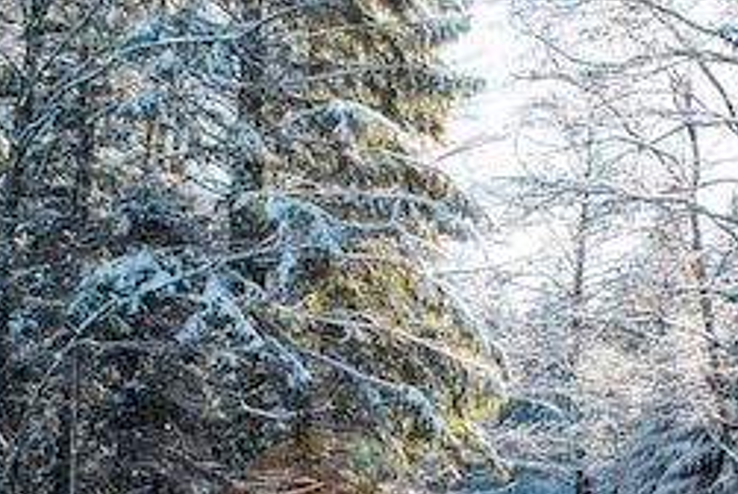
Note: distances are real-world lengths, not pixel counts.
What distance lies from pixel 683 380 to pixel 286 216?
654cm

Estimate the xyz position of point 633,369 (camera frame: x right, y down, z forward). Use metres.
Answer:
(4.06, 1.87, 14.93)

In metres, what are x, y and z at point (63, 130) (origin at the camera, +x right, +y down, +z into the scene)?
(-3.07, -1.16, 10.24)

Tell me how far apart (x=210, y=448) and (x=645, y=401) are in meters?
7.13

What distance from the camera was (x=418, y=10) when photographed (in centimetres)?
1532

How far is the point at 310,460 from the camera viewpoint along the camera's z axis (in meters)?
15.2

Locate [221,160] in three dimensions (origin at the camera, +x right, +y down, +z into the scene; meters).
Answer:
(-1.84, -1.08, 12.71)

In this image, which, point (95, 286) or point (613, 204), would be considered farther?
point (613, 204)

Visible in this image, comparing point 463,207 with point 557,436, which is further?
point 557,436

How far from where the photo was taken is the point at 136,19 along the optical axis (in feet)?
42.7

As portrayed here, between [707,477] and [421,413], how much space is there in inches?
433

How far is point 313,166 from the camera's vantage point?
14.1 meters

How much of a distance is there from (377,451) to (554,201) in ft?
17.9

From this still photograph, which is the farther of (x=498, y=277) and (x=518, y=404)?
(x=518, y=404)

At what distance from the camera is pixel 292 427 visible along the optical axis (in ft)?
47.2

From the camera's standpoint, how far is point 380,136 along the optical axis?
13266 mm

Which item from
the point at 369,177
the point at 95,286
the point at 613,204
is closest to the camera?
the point at 95,286

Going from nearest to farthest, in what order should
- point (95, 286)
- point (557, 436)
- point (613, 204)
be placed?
point (95, 286), point (613, 204), point (557, 436)

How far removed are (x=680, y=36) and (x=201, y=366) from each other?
7488 mm

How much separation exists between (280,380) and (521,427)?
412 inches

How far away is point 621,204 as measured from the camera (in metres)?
11.7

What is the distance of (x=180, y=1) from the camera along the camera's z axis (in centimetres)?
1358

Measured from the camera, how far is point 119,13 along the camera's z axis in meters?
12.8
